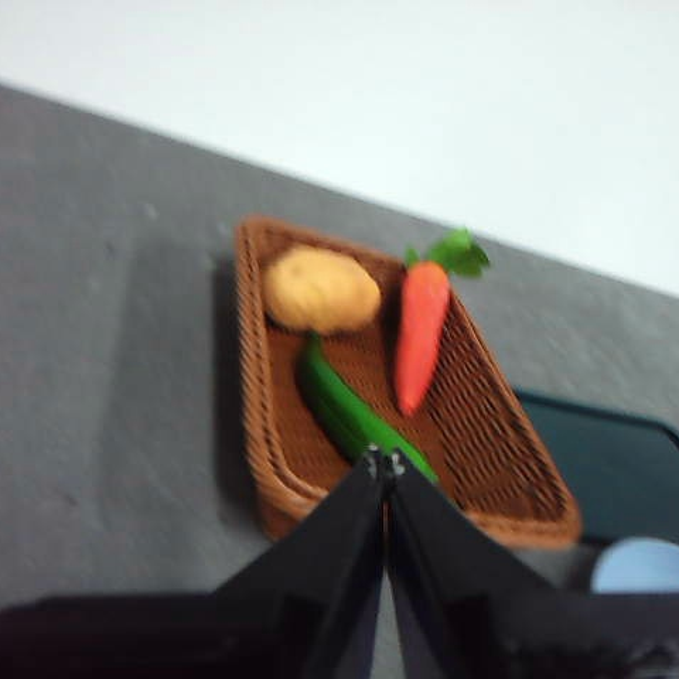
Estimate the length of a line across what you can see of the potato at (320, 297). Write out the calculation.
Actual size: about 6.3 cm
Edges: (316, 331), (326, 249)
Size in pixels = sqrt((326 - 316)^2 + (331 - 249)^2) = 83 px
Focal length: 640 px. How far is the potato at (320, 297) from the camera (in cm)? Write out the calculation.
Depth = focal length * actual size / size in pixels = 640 * 6.3 / 83 = 48.6 cm
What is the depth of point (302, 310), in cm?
46.3
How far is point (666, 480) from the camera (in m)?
0.570
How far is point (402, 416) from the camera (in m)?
0.462
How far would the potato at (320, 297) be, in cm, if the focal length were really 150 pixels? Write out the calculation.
Depth = focal length * actual size / size in pixels = 150 * 6.3 / 83 = 11.4 cm
